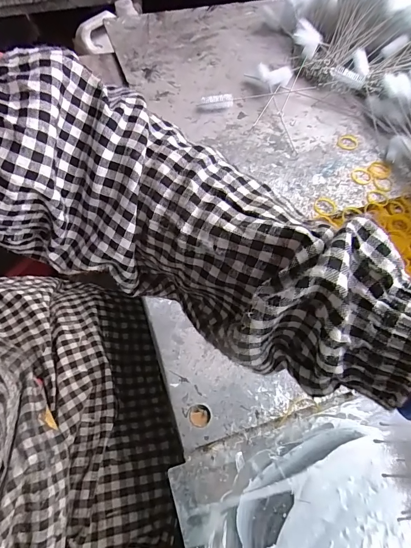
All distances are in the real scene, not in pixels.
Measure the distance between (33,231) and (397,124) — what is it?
0.511 meters

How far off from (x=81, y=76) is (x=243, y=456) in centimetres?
31.8

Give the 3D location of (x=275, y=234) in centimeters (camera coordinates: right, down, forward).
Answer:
(3.3, -1.9, 16.4)

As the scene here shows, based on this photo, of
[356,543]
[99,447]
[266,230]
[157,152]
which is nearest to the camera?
[266,230]

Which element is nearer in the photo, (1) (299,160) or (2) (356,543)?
(2) (356,543)

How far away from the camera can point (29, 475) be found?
30.8 cm

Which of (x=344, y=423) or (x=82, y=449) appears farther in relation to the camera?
(x=82, y=449)

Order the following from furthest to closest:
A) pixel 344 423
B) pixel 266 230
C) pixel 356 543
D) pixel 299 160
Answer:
pixel 299 160, pixel 344 423, pixel 356 543, pixel 266 230

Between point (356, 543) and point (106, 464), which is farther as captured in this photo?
point (106, 464)

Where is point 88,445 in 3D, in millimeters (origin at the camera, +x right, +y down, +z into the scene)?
(-129, 188, 378)

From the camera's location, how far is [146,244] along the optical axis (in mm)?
206

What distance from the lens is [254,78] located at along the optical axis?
555 millimetres

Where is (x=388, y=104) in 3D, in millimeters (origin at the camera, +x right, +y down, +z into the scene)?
(274, -253, 514)

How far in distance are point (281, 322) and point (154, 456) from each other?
310mm

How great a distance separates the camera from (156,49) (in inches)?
23.53

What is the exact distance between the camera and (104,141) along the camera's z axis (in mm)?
192

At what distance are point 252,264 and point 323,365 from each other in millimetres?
58

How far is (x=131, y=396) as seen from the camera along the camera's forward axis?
45.1 cm

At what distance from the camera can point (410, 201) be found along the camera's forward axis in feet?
1.518

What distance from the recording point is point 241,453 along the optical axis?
1.026 feet

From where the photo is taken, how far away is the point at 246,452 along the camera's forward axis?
0.314 metres

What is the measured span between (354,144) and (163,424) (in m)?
0.470

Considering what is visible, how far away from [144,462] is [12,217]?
313mm
